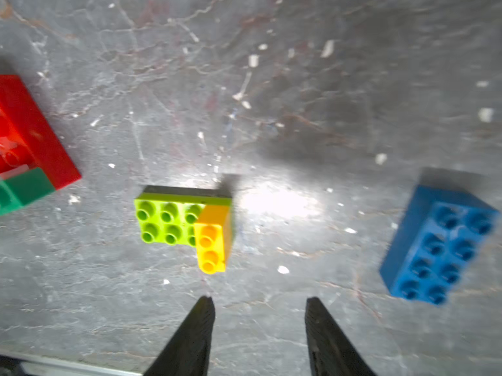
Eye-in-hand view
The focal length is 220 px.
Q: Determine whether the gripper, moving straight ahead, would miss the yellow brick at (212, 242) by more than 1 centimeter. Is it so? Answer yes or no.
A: yes
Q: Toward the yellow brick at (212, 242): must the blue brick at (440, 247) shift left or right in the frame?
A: left
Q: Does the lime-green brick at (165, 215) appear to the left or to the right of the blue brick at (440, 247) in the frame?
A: left
